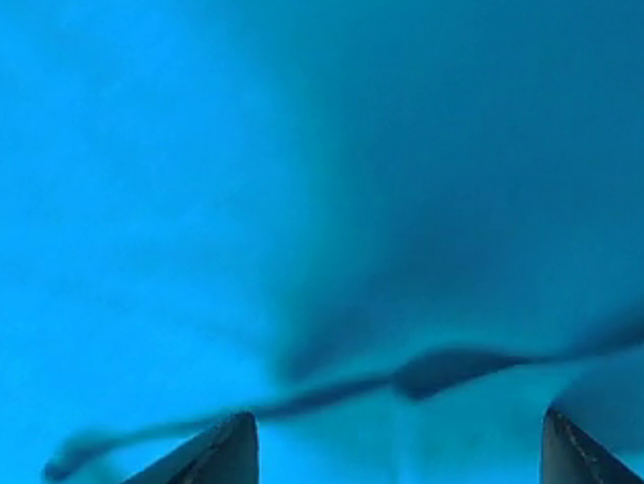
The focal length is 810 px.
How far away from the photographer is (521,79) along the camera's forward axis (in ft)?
0.379

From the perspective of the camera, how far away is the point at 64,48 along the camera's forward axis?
131 mm

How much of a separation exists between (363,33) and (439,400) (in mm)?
72

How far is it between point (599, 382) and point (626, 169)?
0.043 metres

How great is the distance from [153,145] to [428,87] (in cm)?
4.6

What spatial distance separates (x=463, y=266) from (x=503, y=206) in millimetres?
13

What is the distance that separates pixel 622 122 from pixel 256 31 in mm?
54

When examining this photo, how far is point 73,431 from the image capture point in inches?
7.21

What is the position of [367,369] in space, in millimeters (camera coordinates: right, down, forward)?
(9, 24, 153)

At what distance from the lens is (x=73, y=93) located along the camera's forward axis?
0.135 metres

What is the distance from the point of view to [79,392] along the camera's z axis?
0.175m

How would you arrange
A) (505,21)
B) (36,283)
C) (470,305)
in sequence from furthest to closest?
(36,283) > (470,305) > (505,21)

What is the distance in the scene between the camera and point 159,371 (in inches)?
6.55

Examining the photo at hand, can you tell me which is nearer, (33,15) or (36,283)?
(33,15)

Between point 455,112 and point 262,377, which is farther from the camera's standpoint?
point 262,377

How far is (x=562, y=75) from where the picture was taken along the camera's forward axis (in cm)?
11.4

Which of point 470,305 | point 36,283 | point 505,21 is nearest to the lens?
point 505,21

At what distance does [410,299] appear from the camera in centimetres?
14.2

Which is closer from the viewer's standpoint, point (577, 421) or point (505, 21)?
point (505, 21)

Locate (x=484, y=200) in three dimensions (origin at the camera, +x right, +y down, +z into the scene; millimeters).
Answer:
(26, -6, 128)

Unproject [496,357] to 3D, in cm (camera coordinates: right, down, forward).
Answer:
(3.2, 2.1, 14.5)

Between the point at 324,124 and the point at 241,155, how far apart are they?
0.015 meters

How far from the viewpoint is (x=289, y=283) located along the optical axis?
14.6 cm
